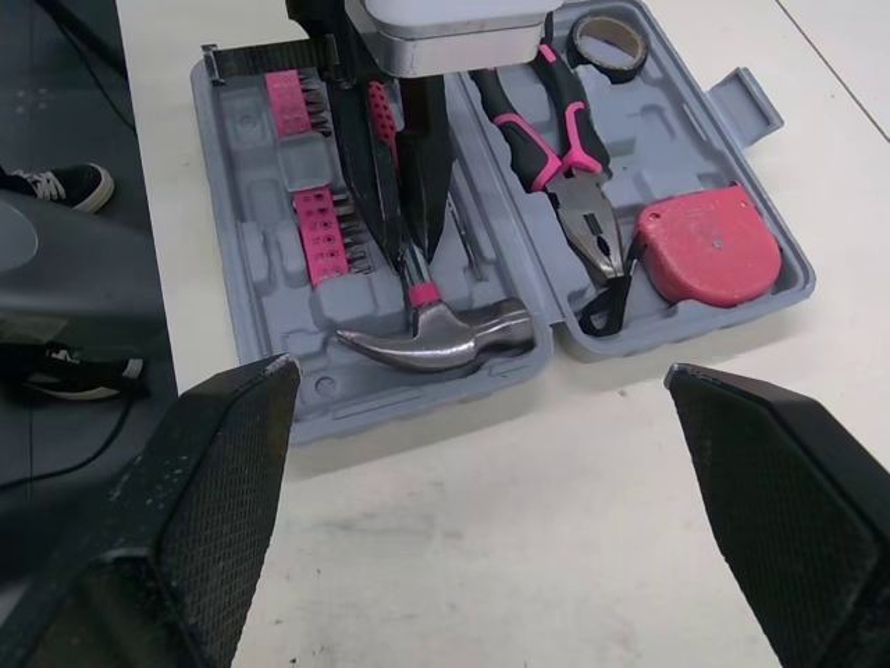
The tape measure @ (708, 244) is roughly 6 cm across.
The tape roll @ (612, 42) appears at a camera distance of 30 cm.
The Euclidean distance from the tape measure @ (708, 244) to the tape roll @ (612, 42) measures 14 cm.
